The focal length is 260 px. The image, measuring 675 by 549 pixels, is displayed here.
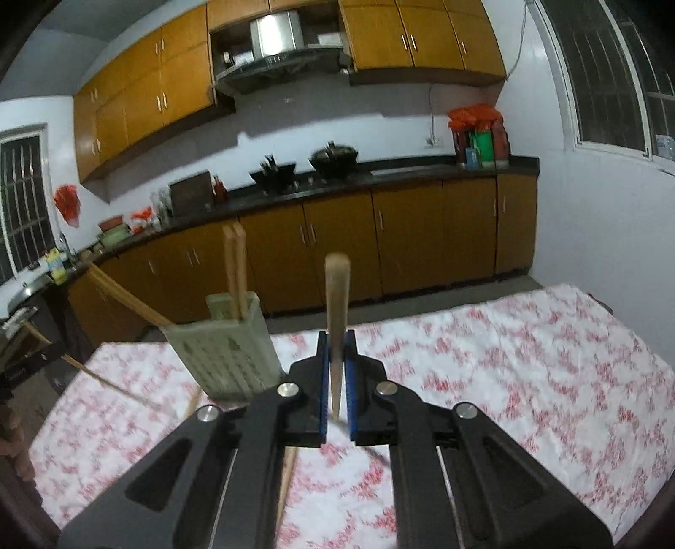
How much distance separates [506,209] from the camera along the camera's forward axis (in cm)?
134.7

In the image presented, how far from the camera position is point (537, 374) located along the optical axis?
10.39 inches

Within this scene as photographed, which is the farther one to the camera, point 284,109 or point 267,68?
point 284,109

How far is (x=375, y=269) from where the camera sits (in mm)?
1532

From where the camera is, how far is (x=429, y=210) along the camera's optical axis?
137.7 centimetres

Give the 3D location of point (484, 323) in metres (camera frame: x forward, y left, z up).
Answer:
(0.395, -0.260, -0.084)

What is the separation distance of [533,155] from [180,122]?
2.46 meters

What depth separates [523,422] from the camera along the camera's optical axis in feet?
0.68

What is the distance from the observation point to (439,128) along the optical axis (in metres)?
1.65

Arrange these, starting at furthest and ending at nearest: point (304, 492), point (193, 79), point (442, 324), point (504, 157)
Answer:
point (504, 157), point (193, 79), point (442, 324), point (304, 492)

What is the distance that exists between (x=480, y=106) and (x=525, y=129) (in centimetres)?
43.6

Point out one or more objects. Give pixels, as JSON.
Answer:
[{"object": "window", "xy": [612, 76]}]

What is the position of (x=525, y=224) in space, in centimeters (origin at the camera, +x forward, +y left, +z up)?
(138.4, -127.8, 34.1)

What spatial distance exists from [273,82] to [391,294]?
5.599 feet

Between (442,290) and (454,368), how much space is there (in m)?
1.43

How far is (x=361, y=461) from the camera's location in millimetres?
227

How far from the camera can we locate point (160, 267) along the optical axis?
151.2 centimetres

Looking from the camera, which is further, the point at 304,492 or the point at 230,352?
the point at 230,352
